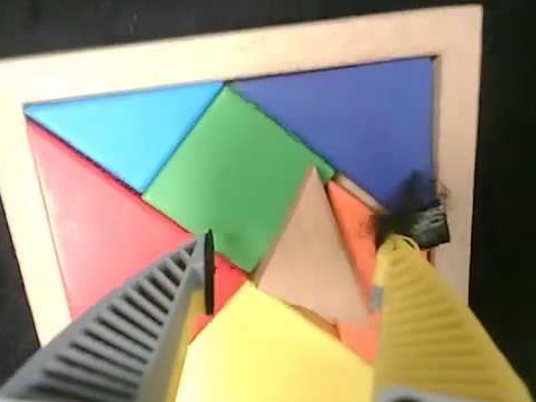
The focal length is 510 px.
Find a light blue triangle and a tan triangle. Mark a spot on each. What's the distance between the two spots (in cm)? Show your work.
Light blue triangle: pixel (130, 133), depth ≈ 12.3 cm
Tan triangle: pixel (307, 271), depth ≈ 13.5 cm
Difference across the image ≈ 5.7 cm
Depth difference = 13.5 - 12.3 = 1.2 cm
Distance = √(difference across the image² + depth difference²) = √(5.7² + 1.2²) = 5.8 cm
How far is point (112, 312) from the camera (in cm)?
9.8
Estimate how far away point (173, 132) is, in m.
0.12
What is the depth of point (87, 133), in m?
0.12
